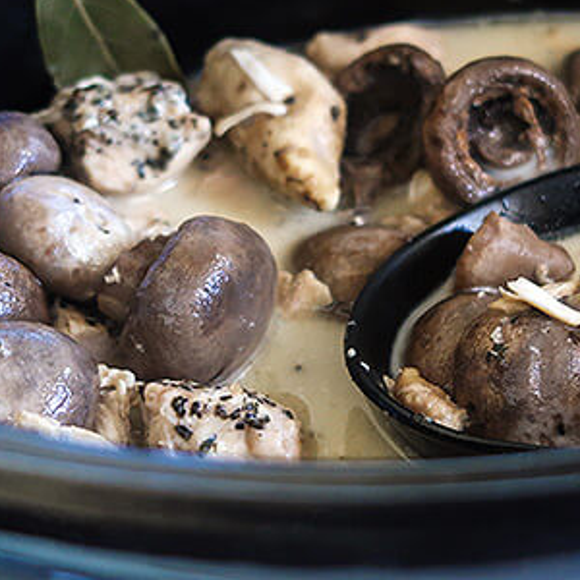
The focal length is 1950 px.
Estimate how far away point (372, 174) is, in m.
0.40
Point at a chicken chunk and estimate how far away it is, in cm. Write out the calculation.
Location: (277, 116)
Opposite edges: (217, 43), (339, 200)
Size in pixels = √((339 - 217)² + (200 - 43)²) = 199 px
Physical size ≈ 4.1 cm
Depth = focal length · physical size / size in pixels = 1950 · 4.1 / 199 = 40.2 cm
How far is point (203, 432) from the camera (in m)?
0.33
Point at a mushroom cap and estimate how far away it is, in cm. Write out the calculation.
Location: (497, 124)
Opposite edges: (426, 159), (567, 93)
Size in pixels = √((567 - 426)² + (159 - 93)²) = 156 px
Physical size ≈ 3.1 cm
Depth = focal length · physical size / size in pixels = 1950 · 3.1 / 156 = 38.8 cm
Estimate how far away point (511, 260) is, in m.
0.36
